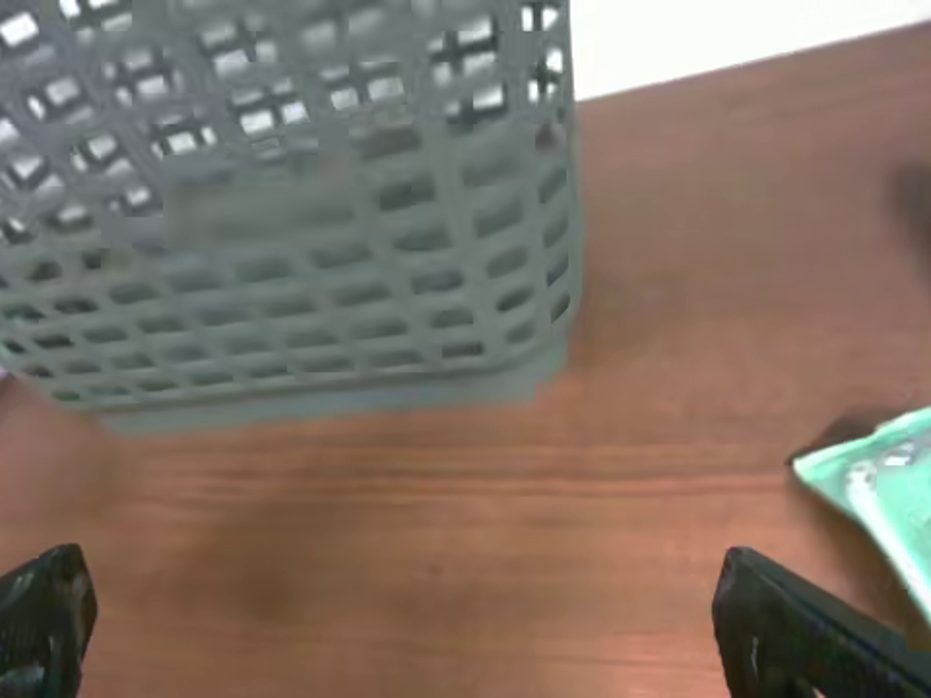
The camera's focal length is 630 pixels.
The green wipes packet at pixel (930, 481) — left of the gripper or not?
No
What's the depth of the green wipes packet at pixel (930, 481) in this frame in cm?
20.5
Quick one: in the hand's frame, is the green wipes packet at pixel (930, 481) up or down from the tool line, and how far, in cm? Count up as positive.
-5.4
